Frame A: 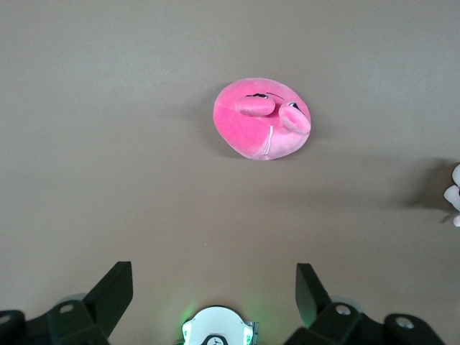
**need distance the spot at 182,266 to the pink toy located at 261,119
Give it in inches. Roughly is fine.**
17

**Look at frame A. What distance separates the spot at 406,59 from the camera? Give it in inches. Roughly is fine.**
22

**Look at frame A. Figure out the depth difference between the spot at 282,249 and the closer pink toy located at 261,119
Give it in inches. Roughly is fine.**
8

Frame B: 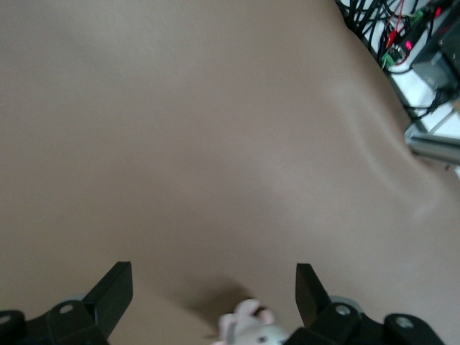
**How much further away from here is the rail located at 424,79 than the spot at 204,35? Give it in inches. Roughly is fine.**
3

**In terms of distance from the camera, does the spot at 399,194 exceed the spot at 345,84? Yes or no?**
yes

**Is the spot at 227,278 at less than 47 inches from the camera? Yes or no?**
yes

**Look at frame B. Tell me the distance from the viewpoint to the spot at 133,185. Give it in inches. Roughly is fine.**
20

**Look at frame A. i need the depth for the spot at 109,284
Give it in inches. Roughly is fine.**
5

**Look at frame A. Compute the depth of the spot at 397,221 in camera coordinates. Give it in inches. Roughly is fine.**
25

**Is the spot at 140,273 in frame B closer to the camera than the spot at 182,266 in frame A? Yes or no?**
yes

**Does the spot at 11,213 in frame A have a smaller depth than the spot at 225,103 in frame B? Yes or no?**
no

